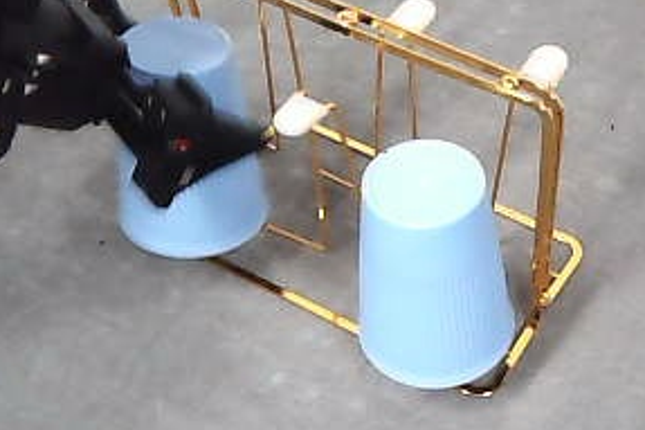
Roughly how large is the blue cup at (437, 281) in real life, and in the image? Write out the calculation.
Physical size: about 12.6 cm
Opposite edges: (437, 140), (437, 388)
Apparent size = 388 - 140 = 248 px
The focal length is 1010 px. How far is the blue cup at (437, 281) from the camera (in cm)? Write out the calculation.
Depth = focal length * physical size / apparent size = 1010 * 12.6 / 248 = 51.3 cm
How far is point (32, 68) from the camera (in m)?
0.433
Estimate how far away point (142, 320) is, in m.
0.583
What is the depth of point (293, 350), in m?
0.571
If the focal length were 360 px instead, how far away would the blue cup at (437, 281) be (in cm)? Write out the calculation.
Depth = focal length * physical size / apparent size = 360 * 12.6 / 248 = 18.3 cm
